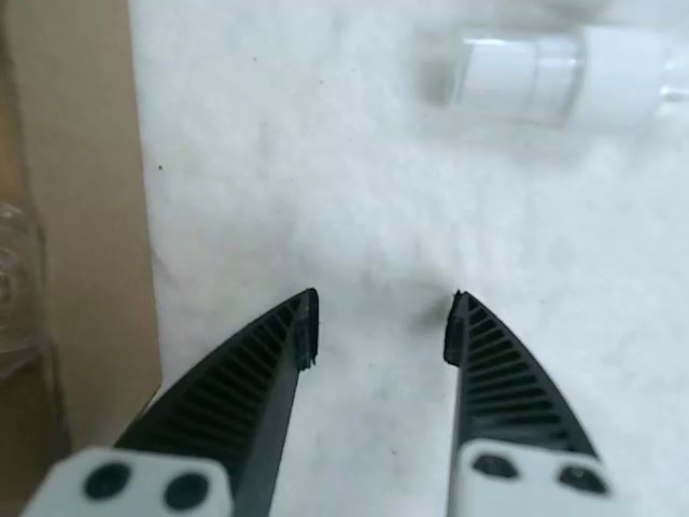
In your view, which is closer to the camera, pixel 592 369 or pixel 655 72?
pixel 655 72

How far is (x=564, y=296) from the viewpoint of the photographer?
125 millimetres

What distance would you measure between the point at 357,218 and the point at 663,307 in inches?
3.25

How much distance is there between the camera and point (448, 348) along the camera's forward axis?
0.384 feet

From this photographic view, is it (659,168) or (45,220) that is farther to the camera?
(659,168)

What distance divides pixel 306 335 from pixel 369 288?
0.069 feet

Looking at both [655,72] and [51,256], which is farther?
[655,72]

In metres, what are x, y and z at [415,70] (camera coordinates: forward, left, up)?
(0.115, -0.014, 0.044)

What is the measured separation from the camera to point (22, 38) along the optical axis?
0.217 ft

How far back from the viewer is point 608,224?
122 millimetres

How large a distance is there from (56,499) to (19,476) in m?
0.021

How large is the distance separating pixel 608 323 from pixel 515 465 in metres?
0.069

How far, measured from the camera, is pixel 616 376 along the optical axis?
0.130 metres

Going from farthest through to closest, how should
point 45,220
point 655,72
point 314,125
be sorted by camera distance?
point 314,125 > point 655,72 > point 45,220

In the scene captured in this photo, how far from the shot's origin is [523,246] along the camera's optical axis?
0.123 m

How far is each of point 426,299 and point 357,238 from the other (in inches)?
0.94

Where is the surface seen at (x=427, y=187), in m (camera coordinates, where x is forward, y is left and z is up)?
(0.120, -0.018, 0.018)

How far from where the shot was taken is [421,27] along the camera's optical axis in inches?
4.44

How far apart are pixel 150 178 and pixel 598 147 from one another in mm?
109

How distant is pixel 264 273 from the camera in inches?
4.83

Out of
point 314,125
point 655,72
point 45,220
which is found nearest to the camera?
point 45,220

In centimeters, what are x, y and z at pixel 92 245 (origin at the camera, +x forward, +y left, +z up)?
(8.6, 4.6, 0.2)

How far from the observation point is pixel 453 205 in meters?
0.121
